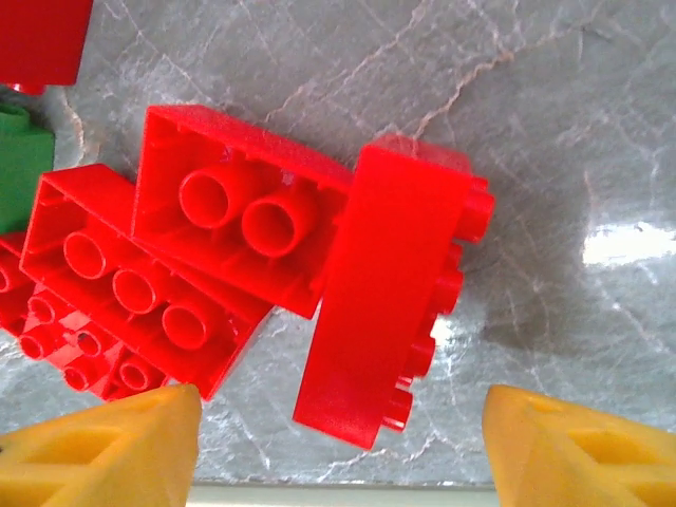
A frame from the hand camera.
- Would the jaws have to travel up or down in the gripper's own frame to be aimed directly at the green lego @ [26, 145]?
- up
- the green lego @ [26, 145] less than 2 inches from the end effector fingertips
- no
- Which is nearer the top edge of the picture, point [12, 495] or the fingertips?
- the fingertips
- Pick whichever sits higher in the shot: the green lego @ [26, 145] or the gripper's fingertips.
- the green lego @ [26, 145]
